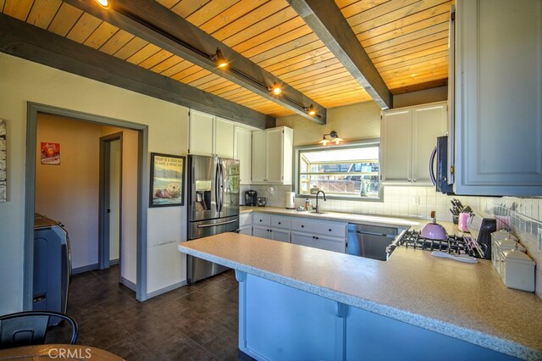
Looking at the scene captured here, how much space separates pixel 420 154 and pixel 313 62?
1.72 metres

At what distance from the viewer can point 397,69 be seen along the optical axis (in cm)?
264

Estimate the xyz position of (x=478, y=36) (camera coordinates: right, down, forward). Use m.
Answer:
(0.86, -0.60, 1.00)

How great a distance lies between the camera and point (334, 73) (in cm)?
273

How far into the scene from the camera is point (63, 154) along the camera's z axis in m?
3.50

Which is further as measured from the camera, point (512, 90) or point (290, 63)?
point (290, 63)

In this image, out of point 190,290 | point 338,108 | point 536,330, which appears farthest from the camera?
point 338,108

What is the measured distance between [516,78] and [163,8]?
2.06 meters

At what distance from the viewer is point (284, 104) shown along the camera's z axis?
310cm

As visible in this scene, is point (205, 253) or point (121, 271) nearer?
point (205, 253)

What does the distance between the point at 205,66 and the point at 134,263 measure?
2626 mm

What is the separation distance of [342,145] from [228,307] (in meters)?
2.81

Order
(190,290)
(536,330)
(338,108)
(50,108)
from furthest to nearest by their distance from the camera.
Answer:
1. (338,108)
2. (190,290)
3. (50,108)
4. (536,330)

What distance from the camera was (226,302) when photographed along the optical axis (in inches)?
112

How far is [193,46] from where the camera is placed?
1.89m

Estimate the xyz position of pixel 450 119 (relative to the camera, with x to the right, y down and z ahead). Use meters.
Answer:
(0.90, -0.31, 1.19)

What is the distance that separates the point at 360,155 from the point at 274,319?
288cm

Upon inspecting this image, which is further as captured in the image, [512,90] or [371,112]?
[371,112]

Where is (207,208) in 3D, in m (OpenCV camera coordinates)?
(-0.91, 0.40, 3.44)

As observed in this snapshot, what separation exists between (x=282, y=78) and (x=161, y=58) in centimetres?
134

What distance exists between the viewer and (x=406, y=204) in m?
3.32

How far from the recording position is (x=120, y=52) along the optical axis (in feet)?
7.84

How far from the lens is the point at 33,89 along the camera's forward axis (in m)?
2.05
